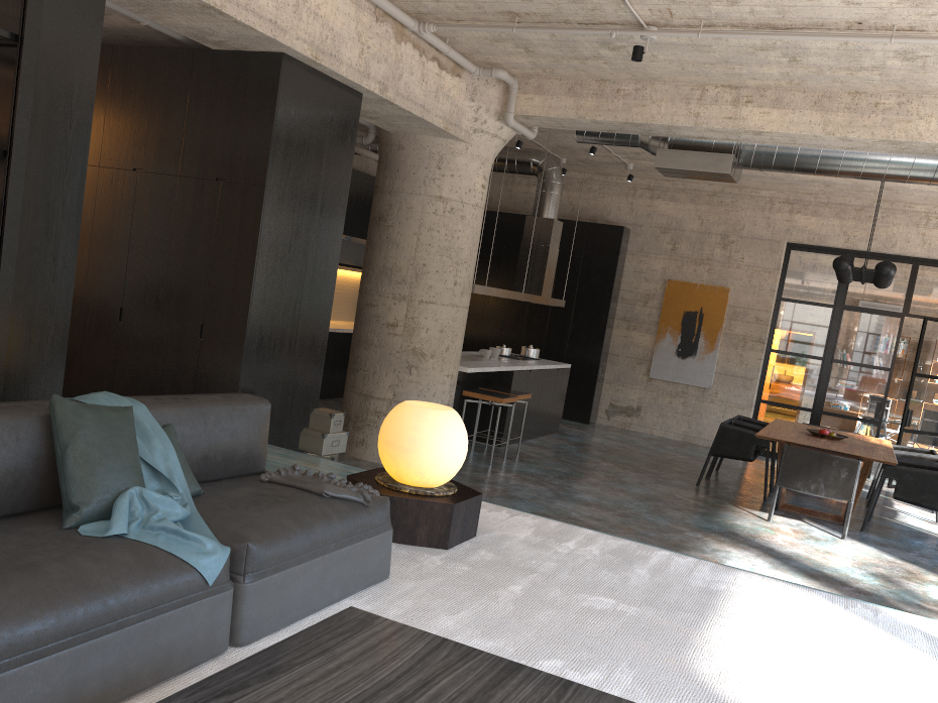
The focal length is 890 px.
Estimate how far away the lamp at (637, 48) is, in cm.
606.5
